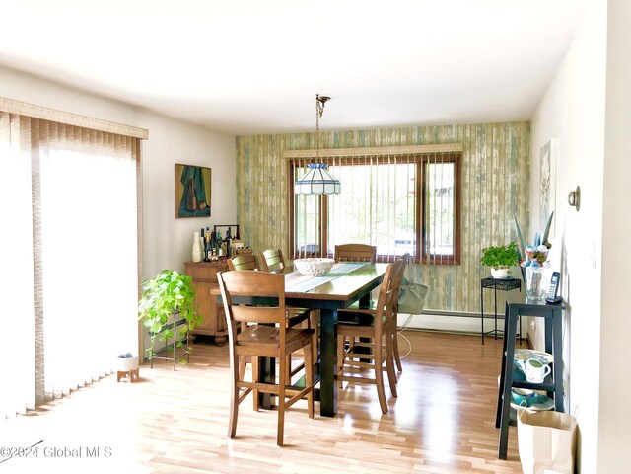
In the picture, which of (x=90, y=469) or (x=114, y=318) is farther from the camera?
(x=114, y=318)

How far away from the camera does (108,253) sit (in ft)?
14.6

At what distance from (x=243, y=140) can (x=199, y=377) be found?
3.47 m

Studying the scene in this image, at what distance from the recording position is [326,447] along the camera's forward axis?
3082mm

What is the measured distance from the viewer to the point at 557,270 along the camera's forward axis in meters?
3.38

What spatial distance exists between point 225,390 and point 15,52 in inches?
108

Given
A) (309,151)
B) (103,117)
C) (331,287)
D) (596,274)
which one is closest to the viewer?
(596,274)

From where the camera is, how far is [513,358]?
3.01m

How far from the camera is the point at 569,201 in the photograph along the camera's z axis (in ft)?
9.34

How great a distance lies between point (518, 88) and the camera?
411 cm

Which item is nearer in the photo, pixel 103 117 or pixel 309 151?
pixel 103 117

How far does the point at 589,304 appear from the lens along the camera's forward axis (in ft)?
7.98

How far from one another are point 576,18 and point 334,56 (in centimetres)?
137

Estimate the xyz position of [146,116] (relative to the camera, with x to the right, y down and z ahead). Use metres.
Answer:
(-1.64, -1.17, 5.01)

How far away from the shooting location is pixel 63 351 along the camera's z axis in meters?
3.98

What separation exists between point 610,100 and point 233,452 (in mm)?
2656

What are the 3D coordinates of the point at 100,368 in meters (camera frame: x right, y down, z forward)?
(-1.83, 1.12, 4.38)

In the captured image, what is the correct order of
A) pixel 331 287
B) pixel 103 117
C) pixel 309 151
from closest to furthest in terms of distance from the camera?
pixel 331 287 → pixel 103 117 → pixel 309 151

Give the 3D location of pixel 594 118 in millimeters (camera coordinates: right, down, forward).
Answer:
(1289, -550, 2387)

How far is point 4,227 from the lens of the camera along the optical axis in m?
3.47

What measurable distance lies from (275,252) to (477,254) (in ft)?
7.98

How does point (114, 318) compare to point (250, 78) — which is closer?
point (250, 78)

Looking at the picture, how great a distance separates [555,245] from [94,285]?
3.59 meters
